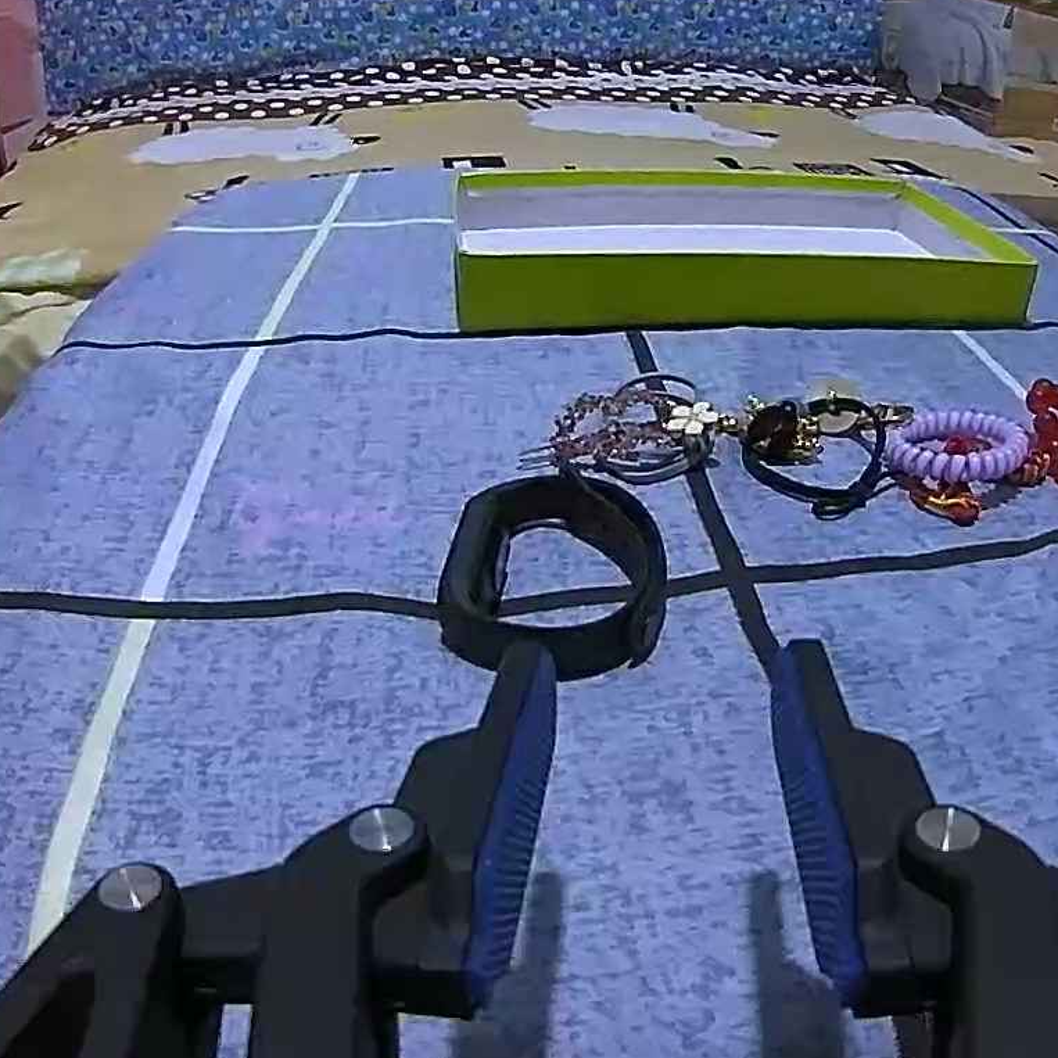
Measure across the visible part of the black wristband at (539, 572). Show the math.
Physical size ≈ 5.4 cm
Edge pixels: (447, 559), (668, 592)
Apparent size = √((668 − 447)² + (592 − 559)²) = 223 px
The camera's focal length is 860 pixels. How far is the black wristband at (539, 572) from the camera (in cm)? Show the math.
Depth = focal length × physical size / apparent size = 860 × 5.4 / 223 = 20.8 cm
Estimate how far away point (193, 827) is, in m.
0.14
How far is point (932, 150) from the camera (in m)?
1.18
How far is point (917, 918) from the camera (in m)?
0.07
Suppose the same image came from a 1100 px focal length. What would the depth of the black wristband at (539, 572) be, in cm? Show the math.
Depth = focal length × physical size / apparent size = 1100 × 5.4 / 223 = 26.6 cm
